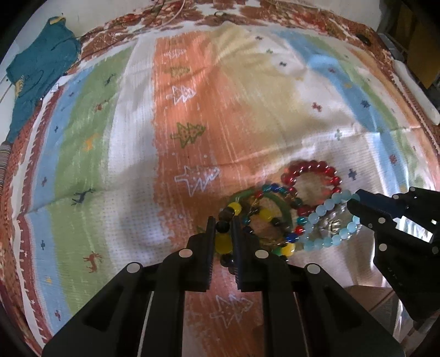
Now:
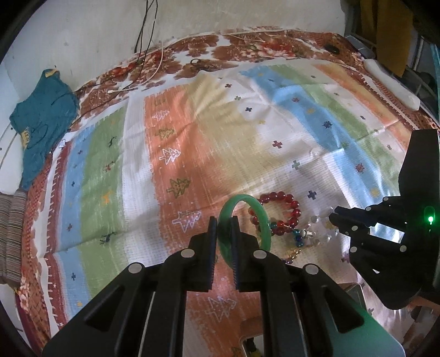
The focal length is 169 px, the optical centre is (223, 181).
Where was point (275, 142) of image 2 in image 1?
[314, 104]
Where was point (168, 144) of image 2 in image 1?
[180, 82]
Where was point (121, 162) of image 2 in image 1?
[116, 101]
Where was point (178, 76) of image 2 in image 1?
[199, 24]
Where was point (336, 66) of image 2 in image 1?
[367, 55]
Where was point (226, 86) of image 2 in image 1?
[256, 37]
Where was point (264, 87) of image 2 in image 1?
[299, 49]
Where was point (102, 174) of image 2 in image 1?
[90, 114]
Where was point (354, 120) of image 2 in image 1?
[387, 110]
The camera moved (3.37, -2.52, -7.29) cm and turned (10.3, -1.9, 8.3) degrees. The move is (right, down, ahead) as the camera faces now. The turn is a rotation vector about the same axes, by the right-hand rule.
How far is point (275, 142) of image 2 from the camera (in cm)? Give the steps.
In image 1: (314, 104)
Lens distortion: too large to triangulate
Depth ≈ 29.7 cm
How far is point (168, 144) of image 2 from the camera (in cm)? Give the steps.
In image 1: (180, 82)
Lens distortion: too large to triangulate
Depth ≈ 31.8 cm
